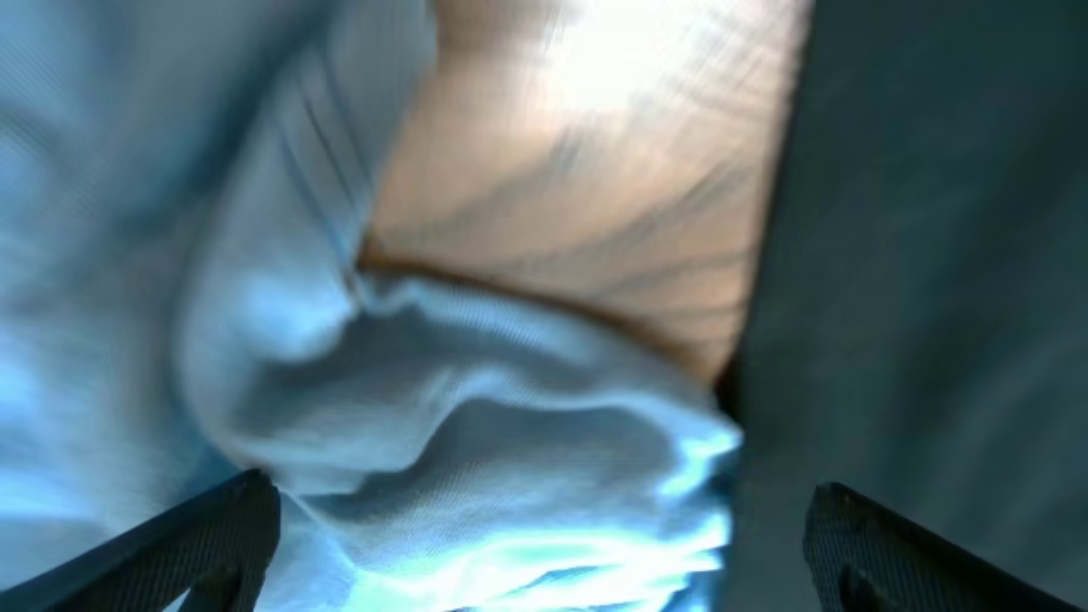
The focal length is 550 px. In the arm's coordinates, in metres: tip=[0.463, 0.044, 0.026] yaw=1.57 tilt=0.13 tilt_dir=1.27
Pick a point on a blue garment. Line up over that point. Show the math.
Blue garment: pixel (488, 449)
Going straight down, the gripper lands at: (527, 407)
Offset right in the image ≈ -0.008 m
Offset up in the image ≈ -0.008 m
Image right, in the arm's axes = (cos(yaw), sin(yaw)) = (cos(1.57), sin(1.57)) = (0.001, 1.000)
Image up, in the arm's axes = (-sin(yaw), cos(yaw)) = (-1.000, 0.001)
Move = offset right · image right + offset up · image up = -0.008 · (0.001, 1.000) + (-0.008) · (-1.000, 0.001) = (0.008, -0.008) m
Target = tip + move = (0.463, 0.044) + (0.008, -0.008) = (0.471, 0.036) m
Length of the move = √(0.008² + (-0.008)²) = 0.011 m
Lined up before moving (within 0.02 m)? 0.011 < 0.02, so yes
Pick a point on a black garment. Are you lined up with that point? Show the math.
Black garment: pixel (905, 390)
Going straight down, the gripper lands at: (527, 407)
Offset right in the image ≈ 0.089 m
Offset up in the image ≈ -0.002 m
Image right, in the arm's axes = (cos(yaw), sin(yaw)) = (cos(1.57), sin(1.57)) = (0.001, 1.000)
Image up, in the arm's axes = (-sin(yaw), cos(yaw)) = (-1.000, 0.001)
Move = offset right · image right + offset up · image up = 0.089 · (0.001, 1.000) + (-0.002) · (-1.000, 0.001) = (0.002, 0.089) m
Target = tip + move = (0.463, 0.044) + (0.002, 0.089) = (0.465, 0.133) m
Length of the move = √(0.002² + 0.089²) = 0.089 m
Lined up (within 0.02 m)? 0.089 ≥ 0.02, so no
